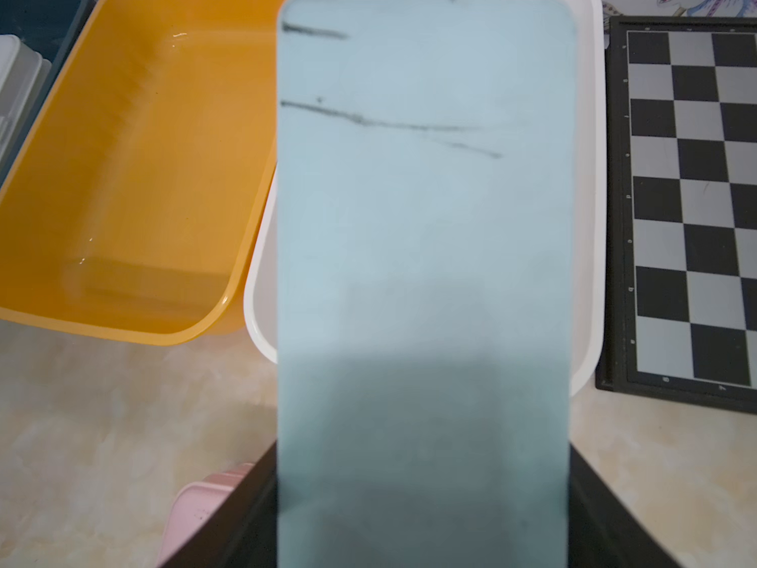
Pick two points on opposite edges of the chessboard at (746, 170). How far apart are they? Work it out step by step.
Real size ≈ 31.8 cm
Opposite edges: (739, 410), (752, 19)
Size in pixels = √((752 − 739)² + (410 − 19)²) = 391 px
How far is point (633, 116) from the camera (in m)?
0.295
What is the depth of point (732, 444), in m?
0.252
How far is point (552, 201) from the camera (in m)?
0.069
